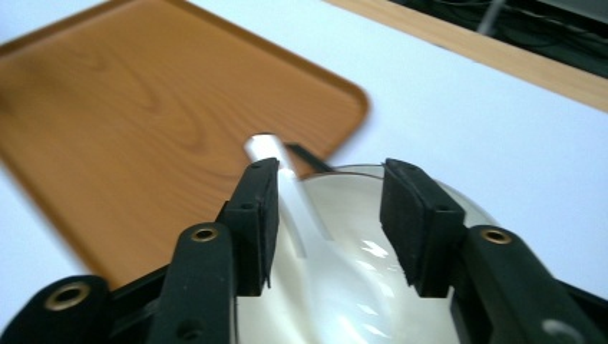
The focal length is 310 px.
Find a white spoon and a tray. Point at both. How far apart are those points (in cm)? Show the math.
White spoon: at (352, 320), depth ≈ 17.0 cm
Tray: at (142, 86), depth ≈ 32.3 cm
Offset in the image plane ≈ 25.8 cm
Depth offset = 32.3 − 17.0 = 15.3 cm
Distance = √(offset in the image plane² + depth offset²) = √(25.8² + 15.3²) = 30.0 cm
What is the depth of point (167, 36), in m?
0.373
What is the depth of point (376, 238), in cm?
19.6
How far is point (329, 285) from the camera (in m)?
0.171
